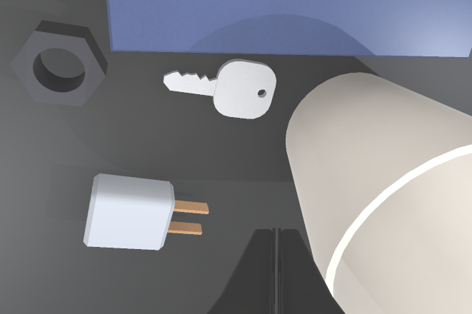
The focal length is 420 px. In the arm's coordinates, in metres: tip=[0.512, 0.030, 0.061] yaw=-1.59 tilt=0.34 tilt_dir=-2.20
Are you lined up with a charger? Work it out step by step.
Charger: pixel (135, 213)
Where the gripper would land: (224, 113)
Error right in the picture ≈ -0.043 m
Error up in the picture ≈ -0.034 m
Picture right, in the arm's axes = (cos(yaw), sin(yaw)) = (cos(-1.59), sin(-1.59)) = (-0.019, -1.000)
Picture up, in the arm's axes = (-sin(yaw), cos(yaw)) = (1.000, -0.019)
Move = error right × picture right + error up × picture up = -0.043 × (-0.019, -1.000) + (-0.034) × (1.000, -0.019) = (-0.033, 0.044) m
Target = tip + move = (0.512, 0.030) + (-0.033, 0.044) = (0.479, 0.074) m
Length of the move = √((-0.033)² + 0.044²) = 0.055 m
Lined up (within 0.02 m)? 0.055 ≥ 0.02, so no
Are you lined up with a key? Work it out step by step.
Key: pixel (231, 87)
Where the gripper would land: (224, 113)
Error right in the picture ≈ 0.004 m
Error up in the picture ≈ 0.011 m
Picture right, in the arm's axes = (cos(yaw), sin(yaw)) = (cos(-1.59), sin(-1.59)) = (-0.019, -1.000)
Picture up, in the arm's axes = (-sin(yaw), cos(yaw)) = (1.000, -0.019)
Move = error right × picture right + error up × picture up = 0.004 × (-0.019, -1.000) + 0.011 × (1.000, -0.019) = (0.011, -0.004) m
Target = tip + move = (0.512, 0.030) + (0.011, -0.004) = (0.523, 0.026) m
Length of the move = √(0.011² + (-0.004)²) = 0.012 m
Lined up (within 0.02 m)? 0.012 < 0.02, so yes
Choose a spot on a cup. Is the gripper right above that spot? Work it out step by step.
Cup: pixel (433, 219)
Where the gripper would land: (224, 113)
Error right in the picture ≈ 0.086 m
Error up in the picture ≈ -0.044 m
Picture right, in the arm's axes = (cos(yaw), sin(yaw)) = (cos(-1.59), sin(-1.59)) = (-0.019, -1.000)
Picture up, in the arm's axes = (-sin(yaw), cos(yaw)) = (1.000, -0.019)
Move = error right × picture right + error up × picture up = 0.086 × (-0.019, -1.000) + (-0.044) × (1.000, -0.019) = (-0.046, -0.085) m
Target = tip + move = (0.512, 0.030) + (-0.046, -0.085) = (0.466, -0.055) m
Length of the move = √((-0.046)² + (-0.085)²) = 0.097 m
Lined up (within 0.02 m)? 0.097 ≥ 0.02, so no
